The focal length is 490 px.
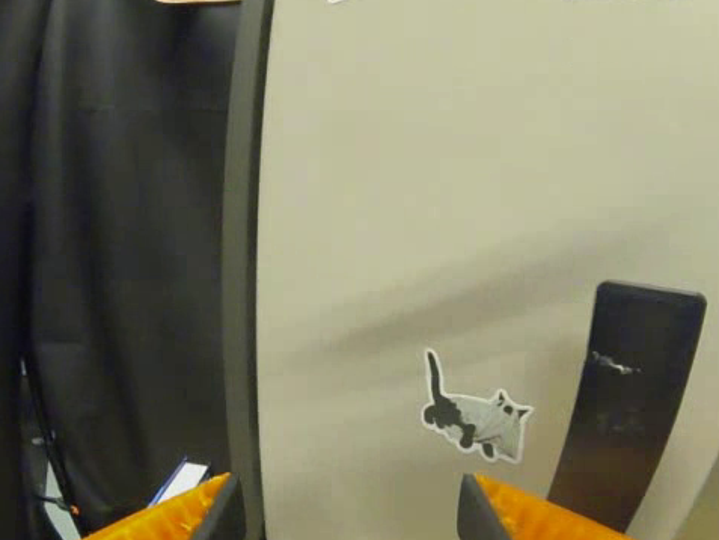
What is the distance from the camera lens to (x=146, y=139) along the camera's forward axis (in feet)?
2.08

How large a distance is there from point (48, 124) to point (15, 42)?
163 mm

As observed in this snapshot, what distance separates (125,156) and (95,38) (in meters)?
0.24

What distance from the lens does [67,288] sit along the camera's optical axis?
0.63 m

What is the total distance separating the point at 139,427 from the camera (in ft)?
2.30

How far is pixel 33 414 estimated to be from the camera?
626mm

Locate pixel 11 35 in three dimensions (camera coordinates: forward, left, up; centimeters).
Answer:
(48.3, 50.6, 39.2)

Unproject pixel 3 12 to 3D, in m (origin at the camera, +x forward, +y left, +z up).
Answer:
(0.452, 0.510, 0.424)

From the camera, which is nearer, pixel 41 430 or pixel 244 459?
pixel 244 459

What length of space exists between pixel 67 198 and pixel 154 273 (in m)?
0.19

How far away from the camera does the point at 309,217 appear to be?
26.6 centimetres

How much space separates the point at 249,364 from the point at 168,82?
1.777ft

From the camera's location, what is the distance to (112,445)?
2.223ft

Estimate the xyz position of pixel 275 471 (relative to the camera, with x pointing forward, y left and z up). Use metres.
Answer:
(0.306, 0.059, -0.159)

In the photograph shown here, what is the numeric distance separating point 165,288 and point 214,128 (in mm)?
274

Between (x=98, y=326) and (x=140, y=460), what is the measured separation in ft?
0.91

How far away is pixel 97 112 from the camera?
0.62m

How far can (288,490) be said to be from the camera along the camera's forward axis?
0.30 meters

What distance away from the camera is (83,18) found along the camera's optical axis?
0.58 m
